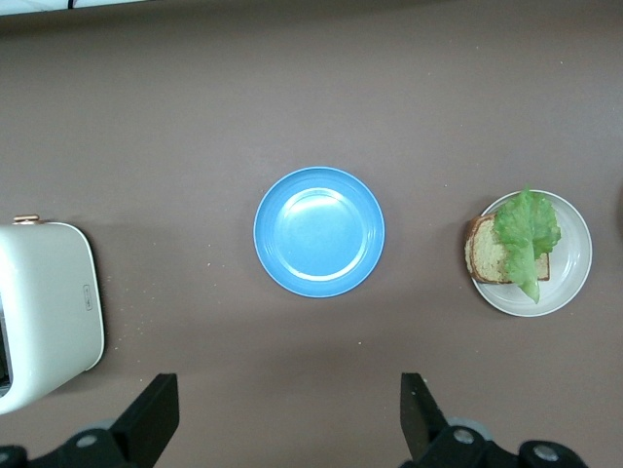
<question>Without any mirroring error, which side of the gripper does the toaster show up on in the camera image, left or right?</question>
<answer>left</answer>
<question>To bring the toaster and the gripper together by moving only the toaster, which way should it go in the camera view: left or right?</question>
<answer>right</answer>
